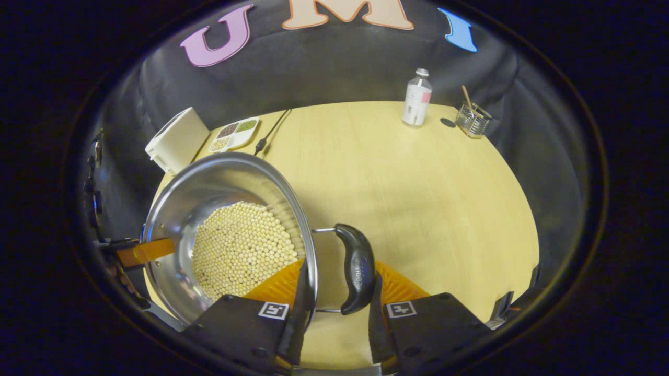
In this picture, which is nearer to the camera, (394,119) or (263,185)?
(263,185)

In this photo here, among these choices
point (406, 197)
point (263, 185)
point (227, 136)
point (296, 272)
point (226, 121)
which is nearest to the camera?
point (296, 272)

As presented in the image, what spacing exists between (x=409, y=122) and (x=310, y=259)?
45.4 centimetres

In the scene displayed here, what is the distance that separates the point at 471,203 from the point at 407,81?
473 millimetres

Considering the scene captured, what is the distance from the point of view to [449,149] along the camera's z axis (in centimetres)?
35.9

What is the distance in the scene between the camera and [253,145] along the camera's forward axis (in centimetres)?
39.6

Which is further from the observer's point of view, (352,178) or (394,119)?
(394,119)

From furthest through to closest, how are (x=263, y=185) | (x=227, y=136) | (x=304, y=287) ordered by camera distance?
(x=227, y=136)
(x=263, y=185)
(x=304, y=287)

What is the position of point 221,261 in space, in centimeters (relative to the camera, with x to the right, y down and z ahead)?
(-16.0, 11.1, 17.9)

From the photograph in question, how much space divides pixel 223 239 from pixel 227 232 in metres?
0.01

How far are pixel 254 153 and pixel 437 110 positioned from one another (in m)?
0.63

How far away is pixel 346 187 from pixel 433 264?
0.22m

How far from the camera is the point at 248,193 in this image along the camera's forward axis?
8.00 inches

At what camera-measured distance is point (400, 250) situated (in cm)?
24.0

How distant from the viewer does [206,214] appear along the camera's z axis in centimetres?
21.1

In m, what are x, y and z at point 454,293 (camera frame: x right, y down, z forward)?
(0.201, 0.194, 0.179)

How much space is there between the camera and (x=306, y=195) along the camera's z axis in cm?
31.0

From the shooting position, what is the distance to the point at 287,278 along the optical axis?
4.10 inches

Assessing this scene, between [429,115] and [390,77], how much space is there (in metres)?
0.20

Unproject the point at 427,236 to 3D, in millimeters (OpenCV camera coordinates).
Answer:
(156, 86, 247)

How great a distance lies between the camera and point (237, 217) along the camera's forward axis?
0.21m

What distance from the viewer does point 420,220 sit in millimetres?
265

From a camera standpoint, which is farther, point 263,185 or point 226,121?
point 226,121
